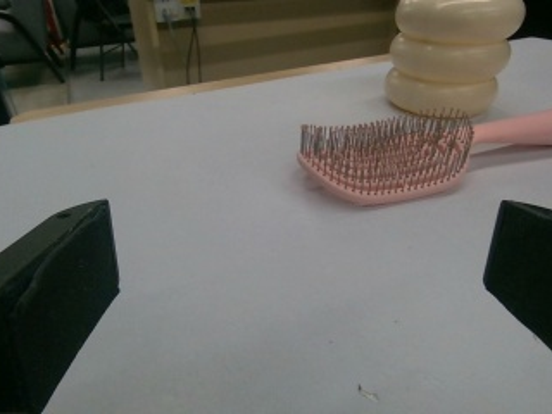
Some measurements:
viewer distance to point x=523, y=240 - 8.7cm
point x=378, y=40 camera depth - 184.1cm
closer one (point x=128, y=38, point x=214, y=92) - point x=214, y=92
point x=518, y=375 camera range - 15.0cm
